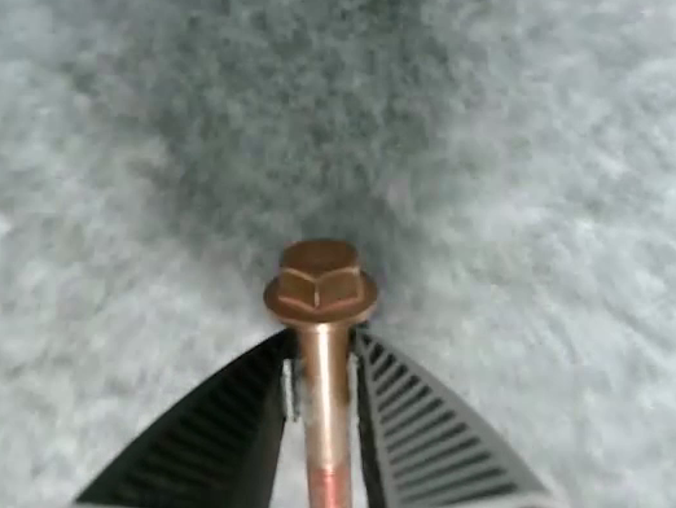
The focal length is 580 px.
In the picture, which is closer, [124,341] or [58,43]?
[58,43]

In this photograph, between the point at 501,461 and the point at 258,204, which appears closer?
the point at 501,461

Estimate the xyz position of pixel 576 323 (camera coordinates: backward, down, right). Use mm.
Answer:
(-148, 17, 60)

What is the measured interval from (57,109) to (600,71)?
0.11 meters

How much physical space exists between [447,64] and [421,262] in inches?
1.72

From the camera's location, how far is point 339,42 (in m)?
0.12

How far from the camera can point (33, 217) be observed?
0.394ft

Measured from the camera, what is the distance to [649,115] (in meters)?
0.13

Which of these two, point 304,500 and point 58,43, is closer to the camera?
point 58,43

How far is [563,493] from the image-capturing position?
0.17m

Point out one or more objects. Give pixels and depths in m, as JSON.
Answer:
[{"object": "copper bolt", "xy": [319, 289], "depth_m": 0.113}]

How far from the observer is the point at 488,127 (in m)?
0.13

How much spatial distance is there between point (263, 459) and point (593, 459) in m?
0.10

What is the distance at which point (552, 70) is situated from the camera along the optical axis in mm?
127

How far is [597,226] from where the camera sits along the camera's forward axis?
0.14 metres

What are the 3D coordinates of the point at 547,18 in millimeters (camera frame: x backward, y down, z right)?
(-123, -49, 43)

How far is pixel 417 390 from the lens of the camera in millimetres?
105

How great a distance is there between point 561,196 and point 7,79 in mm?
119
